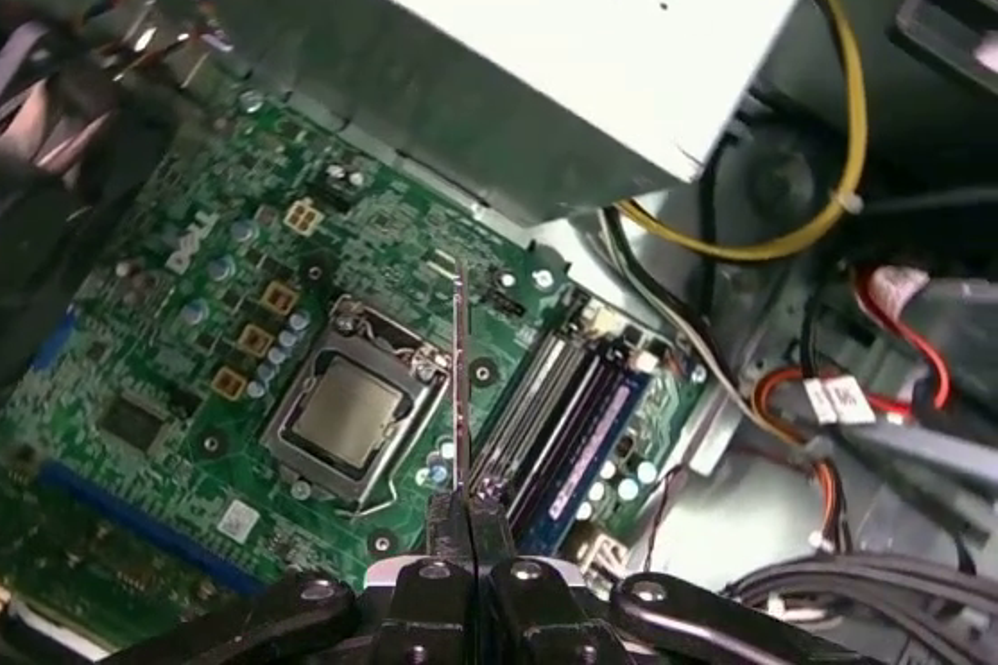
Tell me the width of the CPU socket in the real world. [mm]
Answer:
I'd put it at 49 mm.
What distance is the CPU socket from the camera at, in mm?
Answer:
Estimated at 265 mm.
